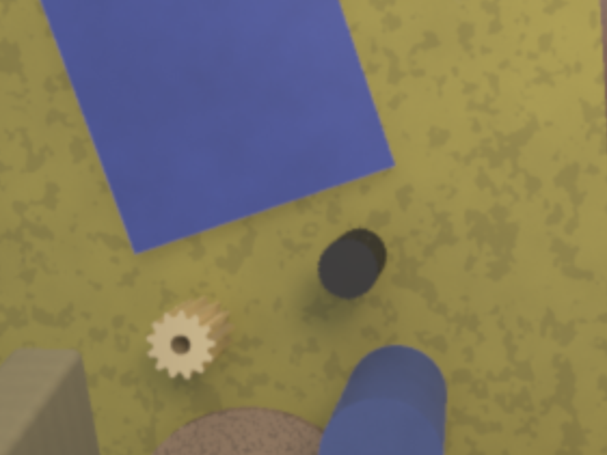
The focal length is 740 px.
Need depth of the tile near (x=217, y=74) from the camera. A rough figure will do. Around 28 cm
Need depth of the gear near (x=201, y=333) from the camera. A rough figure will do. Around 27 cm
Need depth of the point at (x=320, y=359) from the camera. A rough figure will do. Around 29 cm
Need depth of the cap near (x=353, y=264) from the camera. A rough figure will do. Around 25 cm
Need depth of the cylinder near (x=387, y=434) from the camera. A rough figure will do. Around 23 cm
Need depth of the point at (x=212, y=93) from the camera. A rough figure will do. Around 29 cm
